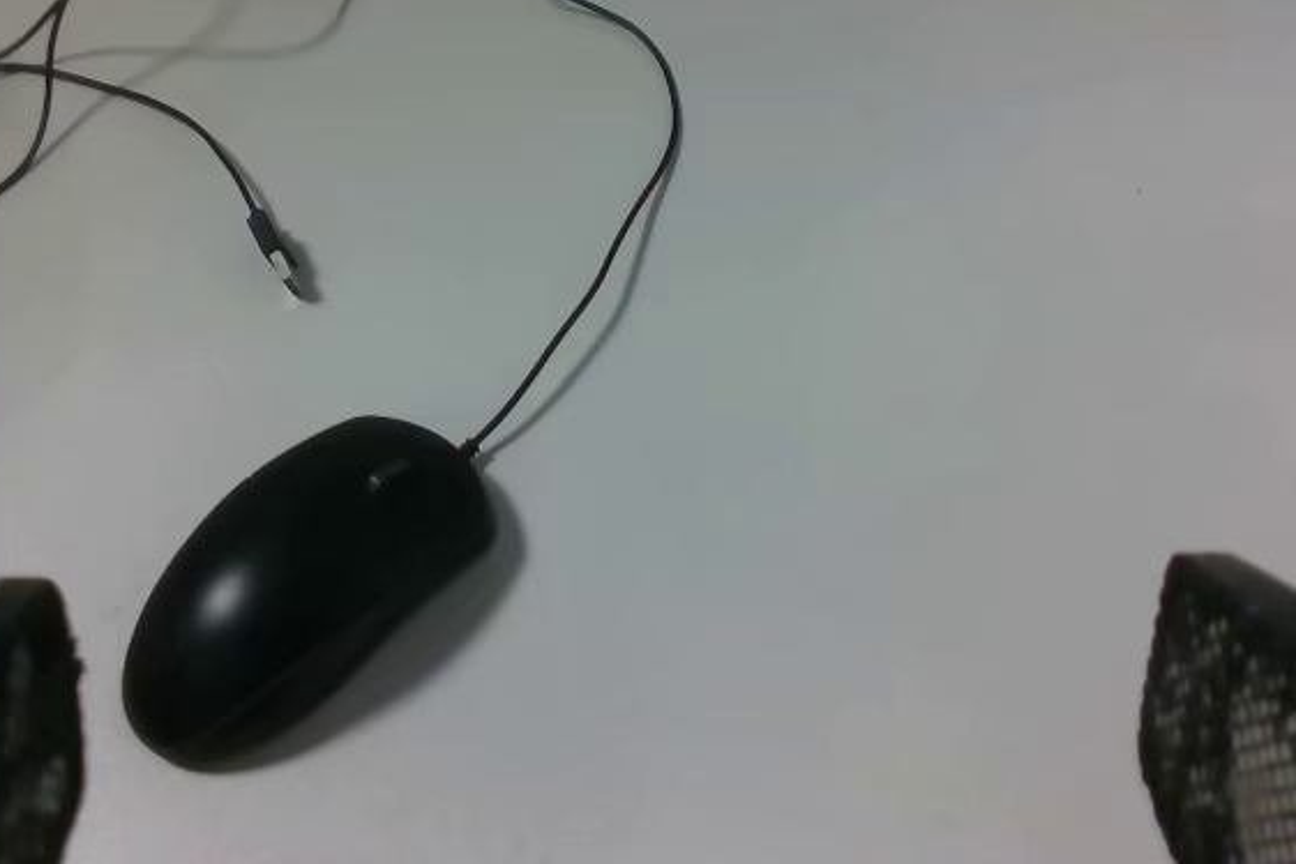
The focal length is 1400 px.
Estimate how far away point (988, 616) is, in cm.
39.4
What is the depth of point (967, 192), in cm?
49.5
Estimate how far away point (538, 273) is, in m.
0.479
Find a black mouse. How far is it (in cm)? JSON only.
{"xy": [317, 586], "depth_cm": 36.8}
